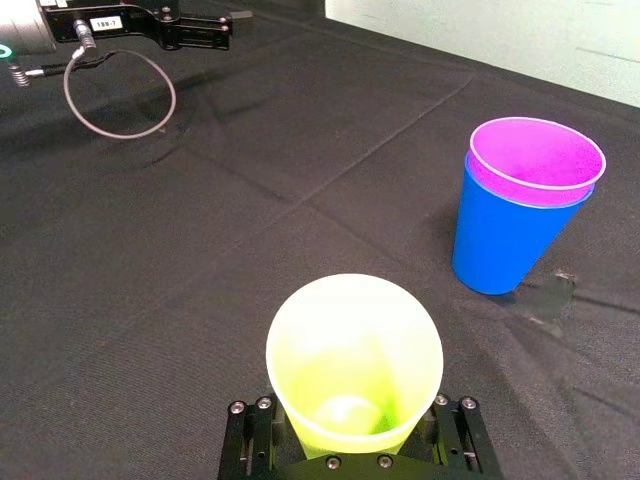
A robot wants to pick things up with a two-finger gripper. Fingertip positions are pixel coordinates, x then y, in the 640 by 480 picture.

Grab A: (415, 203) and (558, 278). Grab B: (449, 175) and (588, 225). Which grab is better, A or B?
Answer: B

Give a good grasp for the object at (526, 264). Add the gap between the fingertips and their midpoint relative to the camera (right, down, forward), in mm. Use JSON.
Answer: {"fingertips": [[442, 171], [600, 220]], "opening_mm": 85, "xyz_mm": [107, -29, 217]}

